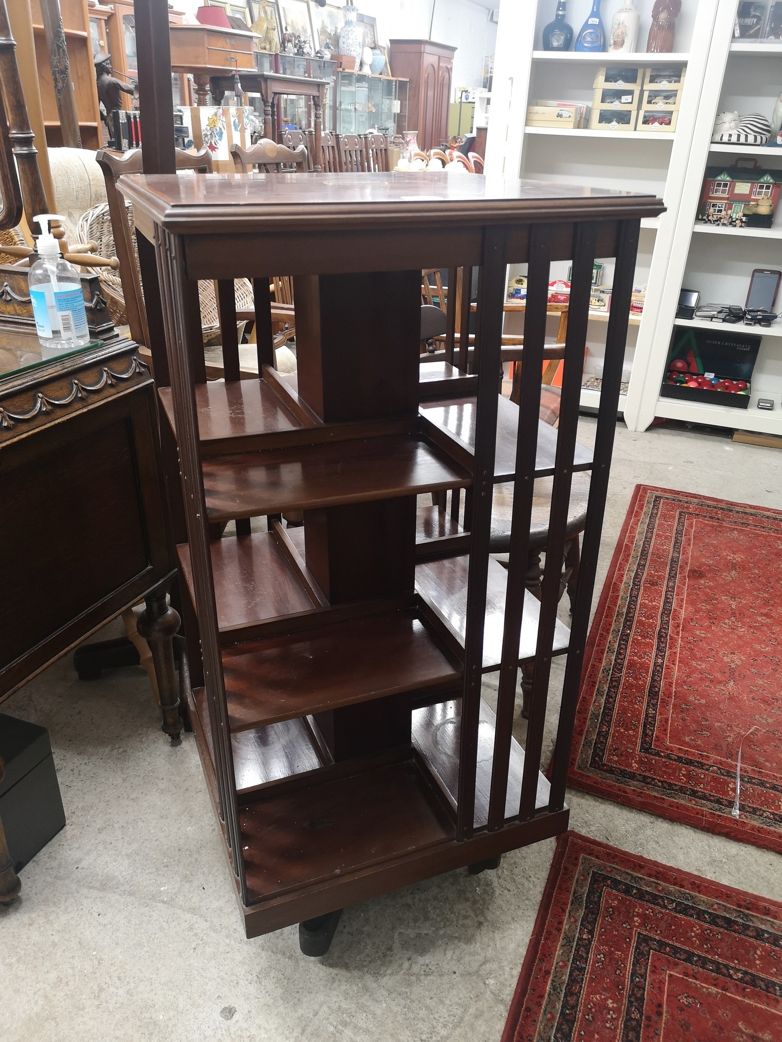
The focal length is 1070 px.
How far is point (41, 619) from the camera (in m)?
1.638
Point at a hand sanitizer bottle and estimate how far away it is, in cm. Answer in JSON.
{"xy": [56, 294], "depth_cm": 170.0}
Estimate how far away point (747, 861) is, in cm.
175.9
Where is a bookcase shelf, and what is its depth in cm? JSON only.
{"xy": [326, 476], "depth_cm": 136.3}
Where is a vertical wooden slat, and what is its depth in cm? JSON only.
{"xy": [199, 531], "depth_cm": 130.3}
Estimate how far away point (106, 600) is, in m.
1.782
